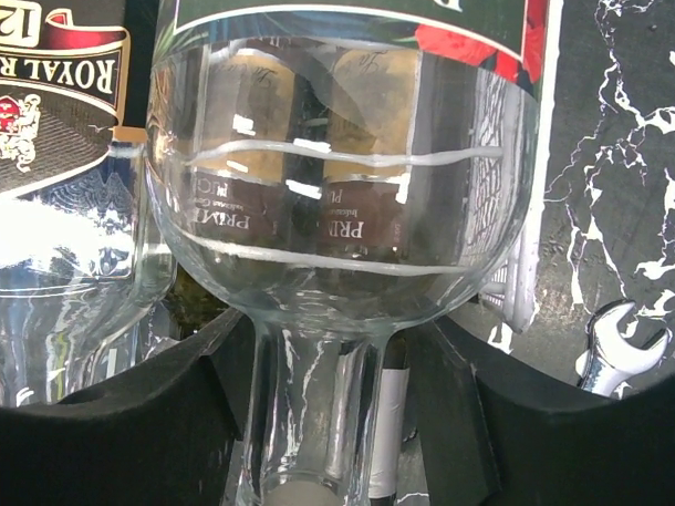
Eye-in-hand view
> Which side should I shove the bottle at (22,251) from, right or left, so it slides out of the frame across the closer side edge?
Right
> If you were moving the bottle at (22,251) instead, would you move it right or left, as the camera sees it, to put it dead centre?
Right
